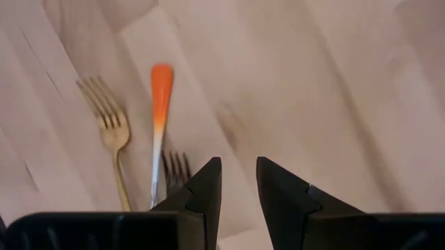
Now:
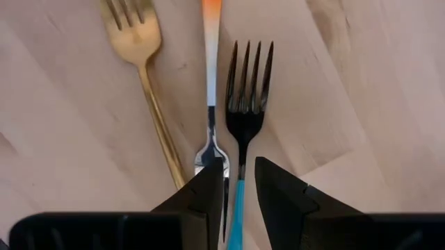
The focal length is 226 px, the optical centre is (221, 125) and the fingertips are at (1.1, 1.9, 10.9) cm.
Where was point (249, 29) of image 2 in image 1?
[183, 136]
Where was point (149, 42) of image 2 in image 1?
[122, 138]
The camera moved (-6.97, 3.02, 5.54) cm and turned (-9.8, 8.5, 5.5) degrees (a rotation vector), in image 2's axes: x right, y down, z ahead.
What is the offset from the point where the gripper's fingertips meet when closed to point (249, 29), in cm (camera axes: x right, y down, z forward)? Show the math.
Match in image 1: (183, 136)
Lens distortion: small
Corrected for the turn = (183, 136) rotated by (9.8, -8.5, -5.5) degrees = (146, 102)
Shift in x = 146 - 249 = -103 px
Pixels from centre = 146 - 221 = -75 px
Depth = (focal length * move right - pixels from centre * move ahead) / shift = (226 * (-6.97) - (-75) * 5.54) / (-103) = (-1575.22 - (-415.5)) / (-103) = -1159.72 / (-103) = 11.3 cm
Right of the camera = (x - centre x) * depth / focal length = (249 - 221) * 11.3 / 226 = 1.4 cm
Down from the camera = (y - centre y) * depth / focal length = (29 - 125) * 11.3 / 226 = -4.8 cm
From the fingertips = (right, down, depth) - fingertips = (1.4, -4.8, 11.3) - (1.1, 1.9, 10.9) = (0.3, -6.7, 0.4) cm
Between the fingers? no
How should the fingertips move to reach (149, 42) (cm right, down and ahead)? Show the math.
Match in image 1: (122, 138)
Lens distortion: small
Corrected for the turn = (122, 138) rotated by (9.8, -8.5, -5.5) degrees = (79, 111)
Shift in x = 79 - 149 = -70 px
Pixels from centre = 79 - 221 = -142 px
Depth = (focal length * move right - pixels from centre * move ahead) / shift = (226 * (-6.97) - (-142) * 5.54) / (-70) = (-1575.22 - (-786.68)) / (-70) = -788.54 / (-70) = 11.3 cm
Right of the camera = (x - centre x) * depth / focal length = (149 - 221) * 11.3 / 226 = -3.6 cm
Down from the camera = (y - centre y) * depth / focal length = (42 - 125) * 11.3 / 226 = -4.2 cm
From the fingertips = (right, down, depth) - fingertips = (-3.6, -4.2, 11.3) - (1.1, 1.9, 10.9) = (-4.7, -6.1, 0.4) cm
Between the fingers? no
